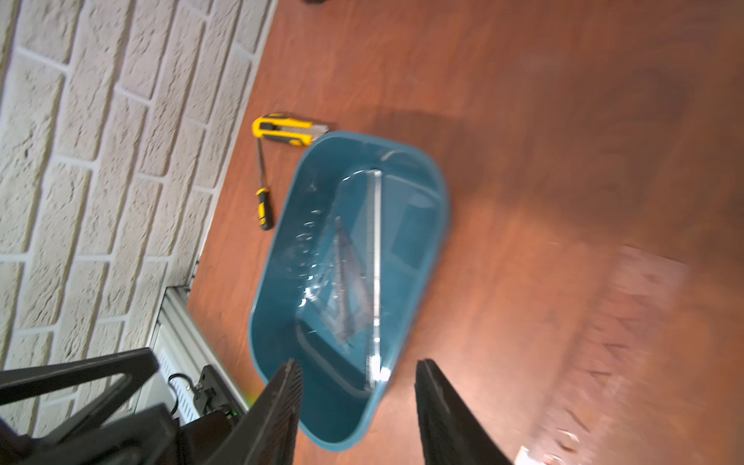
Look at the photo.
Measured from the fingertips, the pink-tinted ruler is 187 millimeters away.
